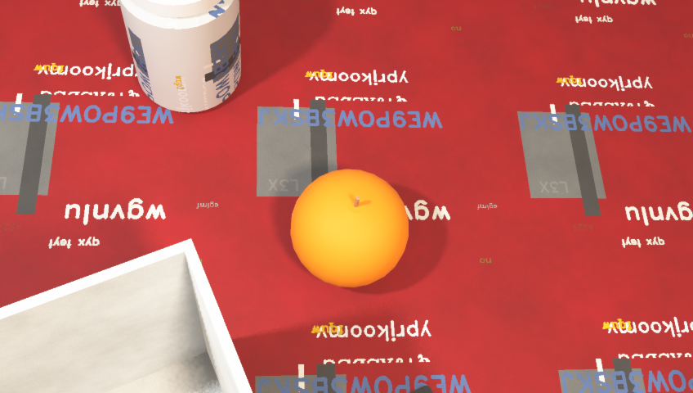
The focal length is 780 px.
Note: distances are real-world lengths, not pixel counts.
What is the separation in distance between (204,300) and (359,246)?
15.0cm

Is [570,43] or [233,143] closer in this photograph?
[233,143]

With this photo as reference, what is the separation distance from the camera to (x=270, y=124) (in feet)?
1.79

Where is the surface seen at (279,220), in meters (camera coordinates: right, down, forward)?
(-0.044, 0.016, 0.516)

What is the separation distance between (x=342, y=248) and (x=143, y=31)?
176mm

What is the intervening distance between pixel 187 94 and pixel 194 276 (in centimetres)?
22.6

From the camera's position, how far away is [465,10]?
0.61 metres

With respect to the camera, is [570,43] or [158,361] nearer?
[158,361]

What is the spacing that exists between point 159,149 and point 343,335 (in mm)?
178

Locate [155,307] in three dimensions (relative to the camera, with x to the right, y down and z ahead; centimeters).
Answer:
(-9.0, 5.2, 36.5)

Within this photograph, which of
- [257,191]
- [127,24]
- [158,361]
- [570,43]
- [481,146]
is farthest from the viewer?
[570,43]

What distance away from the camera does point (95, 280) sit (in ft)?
1.02

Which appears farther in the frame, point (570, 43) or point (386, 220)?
point (570, 43)

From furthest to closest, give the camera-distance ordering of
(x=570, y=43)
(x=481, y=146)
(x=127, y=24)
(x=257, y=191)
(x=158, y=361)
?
1. (x=570, y=43)
2. (x=481, y=146)
3. (x=257, y=191)
4. (x=127, y=24)
5. (x=158, y=361)

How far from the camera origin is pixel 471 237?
0.53 m

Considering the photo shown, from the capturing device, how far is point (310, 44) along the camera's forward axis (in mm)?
579

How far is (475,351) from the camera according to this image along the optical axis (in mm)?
492

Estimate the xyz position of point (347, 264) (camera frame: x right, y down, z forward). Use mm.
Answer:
(1, 40, 452)

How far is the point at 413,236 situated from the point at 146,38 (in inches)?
8.35

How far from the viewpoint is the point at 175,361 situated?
1.511 feet

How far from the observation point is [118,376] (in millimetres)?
436

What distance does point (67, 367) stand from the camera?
1.265 feet

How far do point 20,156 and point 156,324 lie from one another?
0.654 ft
